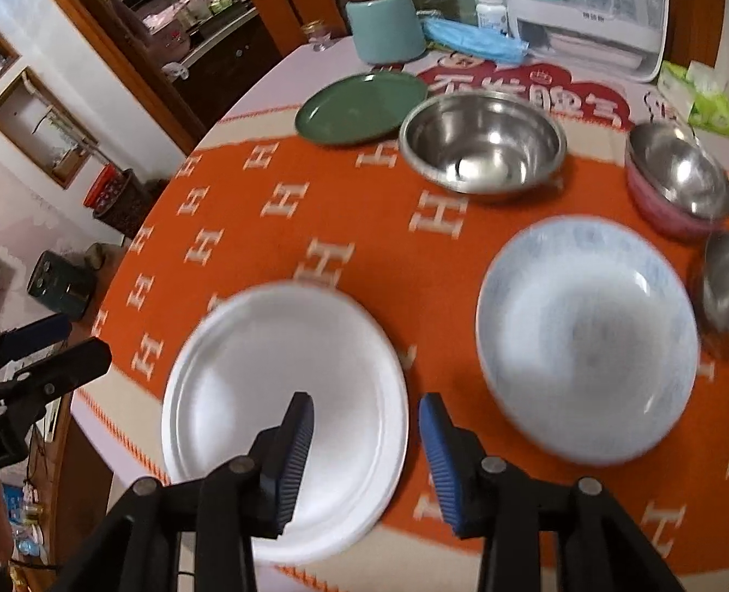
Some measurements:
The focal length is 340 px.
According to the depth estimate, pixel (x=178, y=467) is 24cm from the camera.
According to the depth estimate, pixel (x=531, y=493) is 6cm from the camera.
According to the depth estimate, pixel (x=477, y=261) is 26cm from the camera.
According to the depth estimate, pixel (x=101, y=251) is 120cm from the camera.
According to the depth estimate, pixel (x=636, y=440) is 15cm from the camera.
